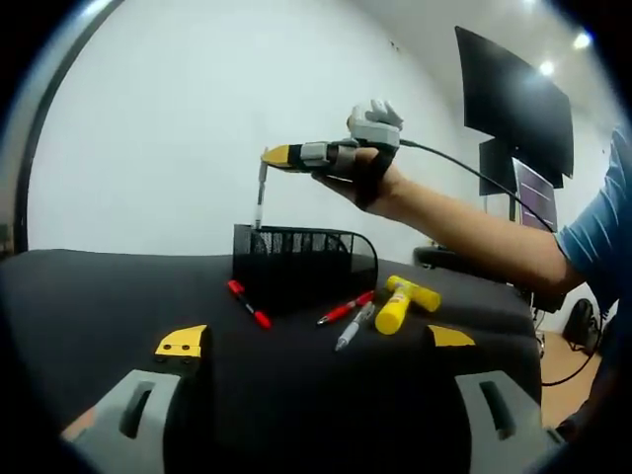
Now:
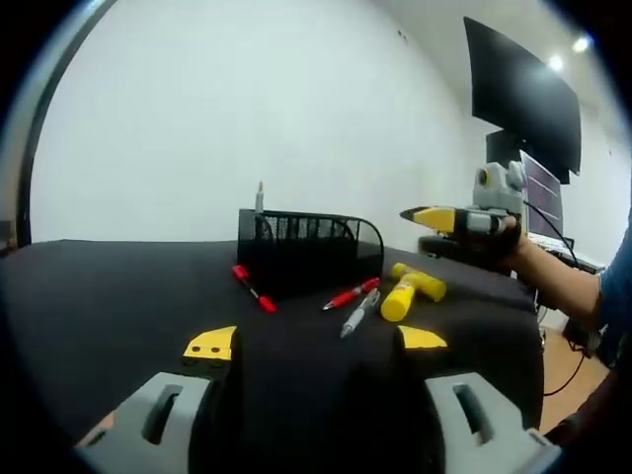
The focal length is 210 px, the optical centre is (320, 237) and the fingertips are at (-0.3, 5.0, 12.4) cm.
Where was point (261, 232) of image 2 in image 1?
[255, 247]
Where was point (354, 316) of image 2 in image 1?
[349, 330]
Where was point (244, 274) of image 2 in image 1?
[239, 289]
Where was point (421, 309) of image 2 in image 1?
[415, 321]
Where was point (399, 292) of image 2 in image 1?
[393, 305]
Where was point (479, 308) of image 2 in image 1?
[474, 318]
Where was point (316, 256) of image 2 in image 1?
[311, 270]
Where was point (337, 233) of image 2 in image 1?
[331, 247]
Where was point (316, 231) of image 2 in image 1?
[310, 245]
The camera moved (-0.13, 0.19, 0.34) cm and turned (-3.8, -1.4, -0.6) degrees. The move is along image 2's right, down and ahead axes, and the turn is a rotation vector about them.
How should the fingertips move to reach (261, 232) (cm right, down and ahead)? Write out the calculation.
In image 1: (255, 247)
Lens distortion: small
With the camera's turn undone = (255, 247) rotated by (3.8, 1.4, 0.6) degrees = (261, 232)
Parallax in x = 261 - 261 = 0 px, too small to triangulate
Depth ≈ 26.2 cm
Right of the camera ≈ -7.6 cm
Down from the camera ≈ -0.6 cm
From the fingertips = (right, down, depth) - fingertips = (-7.6, -0.6, 26.2) - (-0.3, 5.0, 12.4) = (-7.3, -5.6, 13.8) cm
Is that point where the fingertips would close? no
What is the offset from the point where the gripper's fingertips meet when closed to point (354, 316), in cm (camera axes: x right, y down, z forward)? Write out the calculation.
In image 1: (349, 330)
Lens distortion: small
With the camera's turn undone = (349, 330) rotated by (3.8, 1.4, 0.6) degrees = (353, 314)
Parallax in y = 314 - 316 = -2 px, too small to triangulate
Depth ≈ 19.5 cm
Right of the camera ≈ 3.4 cm
Down from the camera ≈ 7.9 cm
From the fingertips = (right, down, depth) - fingertips = (3.4, 7.9, 19.5) - (-0.3, 5.0, 12.4) = (3.7, 2.9, 7.1) cm
Is that point where the fingertips would close? no
